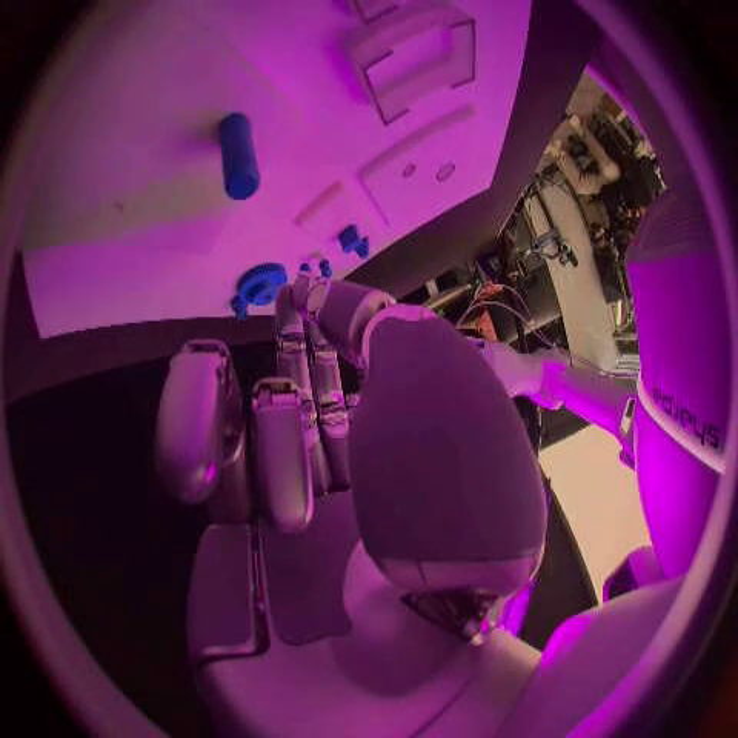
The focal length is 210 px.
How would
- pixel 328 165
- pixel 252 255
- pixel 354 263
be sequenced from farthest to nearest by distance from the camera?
pixel 354 263
pixel 252 255
pixel 328 165

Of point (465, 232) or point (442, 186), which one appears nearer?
point (442, 186)

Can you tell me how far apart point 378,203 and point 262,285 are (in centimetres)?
14.7

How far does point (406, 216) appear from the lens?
237 mm

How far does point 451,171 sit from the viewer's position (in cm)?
17.5

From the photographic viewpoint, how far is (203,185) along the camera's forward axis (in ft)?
0.287

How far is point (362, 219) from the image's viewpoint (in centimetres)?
20.7

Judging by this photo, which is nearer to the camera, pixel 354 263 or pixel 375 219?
pixel 375 219

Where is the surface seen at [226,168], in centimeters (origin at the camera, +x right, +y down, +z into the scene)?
(-6.2, -7.2, 6.4)

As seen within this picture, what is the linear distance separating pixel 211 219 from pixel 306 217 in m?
0.086

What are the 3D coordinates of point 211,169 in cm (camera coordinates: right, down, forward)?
(-9.3, -9.7, 8.3)

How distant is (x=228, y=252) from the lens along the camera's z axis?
0.505ft

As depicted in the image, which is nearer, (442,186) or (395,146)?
(395,146)

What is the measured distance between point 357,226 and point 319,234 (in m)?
0.046

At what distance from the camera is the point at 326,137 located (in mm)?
106

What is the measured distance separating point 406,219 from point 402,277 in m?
0.252

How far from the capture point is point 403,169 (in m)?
0.155

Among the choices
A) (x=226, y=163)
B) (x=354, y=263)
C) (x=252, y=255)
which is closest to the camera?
(x=226, y=163)

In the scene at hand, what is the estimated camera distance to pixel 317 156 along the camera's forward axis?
117 mm

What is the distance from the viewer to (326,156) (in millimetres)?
120

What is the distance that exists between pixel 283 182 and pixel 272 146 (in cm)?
3.0

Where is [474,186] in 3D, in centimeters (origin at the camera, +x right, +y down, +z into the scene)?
(15.5, -20.3, 22.2)
